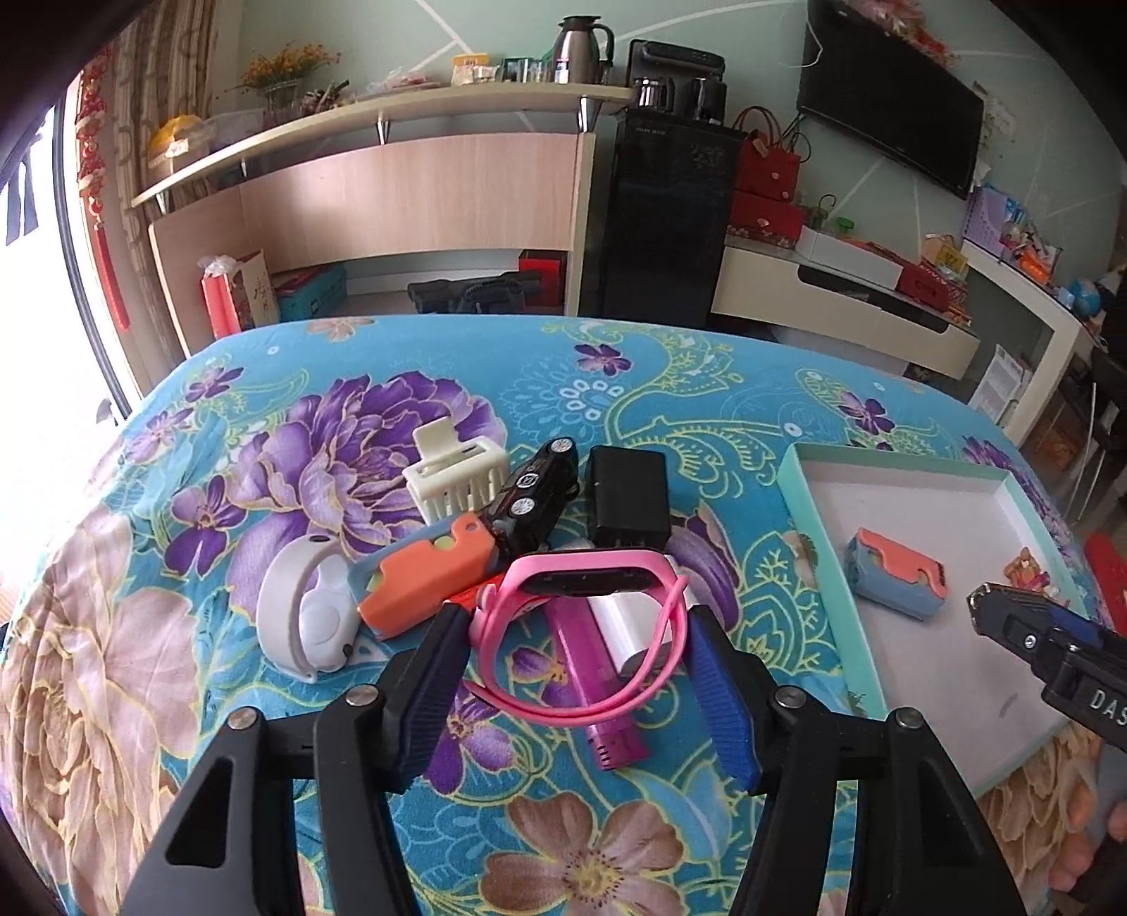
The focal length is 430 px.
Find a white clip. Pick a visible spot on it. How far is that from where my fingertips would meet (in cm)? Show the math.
Where the fingertips would meet: at (571, 609), depth ≈ 13.1 cm
White clip: at (456, 478), depth ≈ 20.4 cm
Forward = object depth - fingertip depth = 20.4 - 13.1 = 7.3 cm
Right of the fingertips ≈ -5.6 cm
Down from the fingertips ≈ -4.4 cm
Distance = sqrt(forward^2 + right^2 + down^2) = sqrt(7.3^2 + (-5.6)^2 + (-4.4)^2) = 10.2 cm
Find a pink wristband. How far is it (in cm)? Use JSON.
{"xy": [581, 571], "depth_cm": 11.9}
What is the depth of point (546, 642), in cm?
18.0
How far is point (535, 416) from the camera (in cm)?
27.9
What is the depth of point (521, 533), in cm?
18.9
